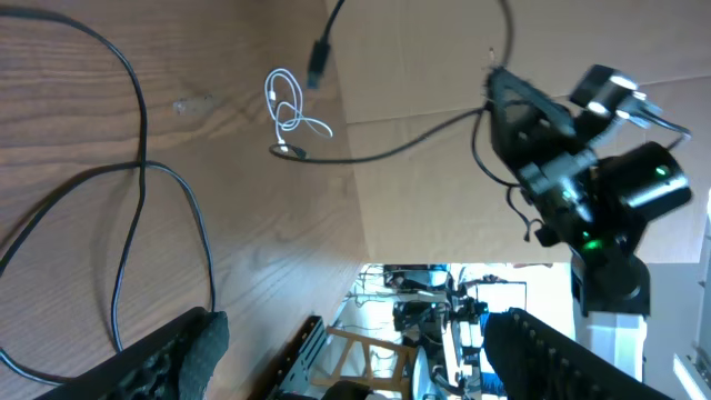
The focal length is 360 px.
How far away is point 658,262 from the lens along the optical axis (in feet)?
2.72

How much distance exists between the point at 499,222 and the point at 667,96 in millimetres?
425

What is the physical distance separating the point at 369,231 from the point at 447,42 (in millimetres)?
526

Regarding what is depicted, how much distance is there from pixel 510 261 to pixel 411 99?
492 mm

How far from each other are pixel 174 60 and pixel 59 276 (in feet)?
0.88

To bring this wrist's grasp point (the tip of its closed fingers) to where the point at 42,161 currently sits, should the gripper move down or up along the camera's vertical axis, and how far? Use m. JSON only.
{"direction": "up", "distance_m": 0.066}

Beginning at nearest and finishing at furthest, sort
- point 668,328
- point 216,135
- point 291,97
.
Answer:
point 216,135
point 291,97
point 668,328

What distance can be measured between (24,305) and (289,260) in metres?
0.40

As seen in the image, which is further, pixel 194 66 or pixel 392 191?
pixel 392 191

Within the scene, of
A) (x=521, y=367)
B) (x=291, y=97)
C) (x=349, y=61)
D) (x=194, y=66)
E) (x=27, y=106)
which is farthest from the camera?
(x=349, y=61)

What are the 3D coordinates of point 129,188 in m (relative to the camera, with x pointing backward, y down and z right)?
(-0.370, -0.012, -0.236)

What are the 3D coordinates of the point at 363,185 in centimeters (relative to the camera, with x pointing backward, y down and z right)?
(-98.9, -4.2, 1.6)

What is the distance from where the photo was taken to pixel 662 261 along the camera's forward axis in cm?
82.6

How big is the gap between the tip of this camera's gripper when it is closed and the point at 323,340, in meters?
0.69

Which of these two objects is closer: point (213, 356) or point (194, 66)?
point (213, 356)

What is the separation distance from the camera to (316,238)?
29.83 inches

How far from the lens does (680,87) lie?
0.71 m

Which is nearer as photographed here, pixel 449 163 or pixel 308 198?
pixel 308 198

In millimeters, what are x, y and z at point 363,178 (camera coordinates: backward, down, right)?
(-981, -60, 16)

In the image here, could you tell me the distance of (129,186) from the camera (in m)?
0.37

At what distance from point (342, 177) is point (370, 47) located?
319mm

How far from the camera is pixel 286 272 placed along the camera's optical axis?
0.65 metres

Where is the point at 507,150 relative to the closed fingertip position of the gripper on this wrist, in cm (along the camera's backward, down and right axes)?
(-23.4, -7.9, 13.7)

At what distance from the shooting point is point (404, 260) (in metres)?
1.03

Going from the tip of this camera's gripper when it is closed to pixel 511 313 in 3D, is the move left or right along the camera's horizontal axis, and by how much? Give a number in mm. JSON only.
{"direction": "right", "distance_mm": 39}

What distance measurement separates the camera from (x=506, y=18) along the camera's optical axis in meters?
0.76

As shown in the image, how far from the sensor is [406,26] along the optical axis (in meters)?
0.82
